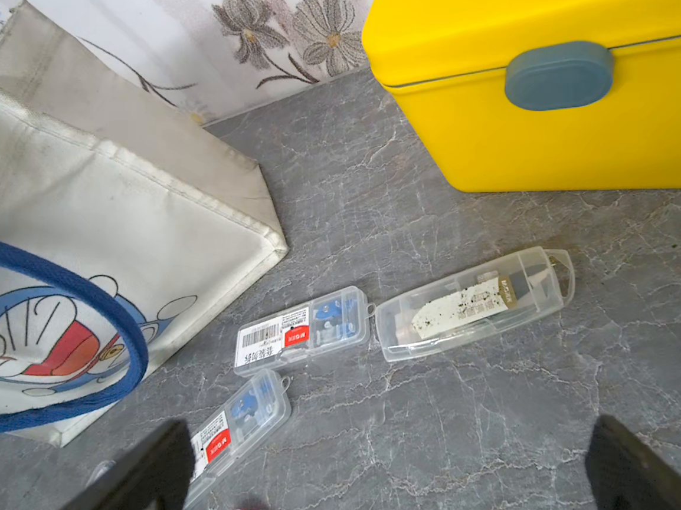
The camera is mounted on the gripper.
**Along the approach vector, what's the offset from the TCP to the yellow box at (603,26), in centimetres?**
Still 11.9 centimetres.

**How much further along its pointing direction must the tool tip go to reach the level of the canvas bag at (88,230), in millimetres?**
Close to 185 millimetres.

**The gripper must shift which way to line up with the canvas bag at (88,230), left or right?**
That's left.

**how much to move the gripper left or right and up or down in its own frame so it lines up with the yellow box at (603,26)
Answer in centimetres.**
The in-plane displacement from the gripper axis to the yellow box at (603,26) amounts to 9.1 centimetres right and 8.1 centimetres up.

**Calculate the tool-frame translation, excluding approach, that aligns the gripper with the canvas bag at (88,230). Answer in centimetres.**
Move the gripper 21.0 centimetres left and 4.5 centimetres down.

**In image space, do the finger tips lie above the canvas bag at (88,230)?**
No.

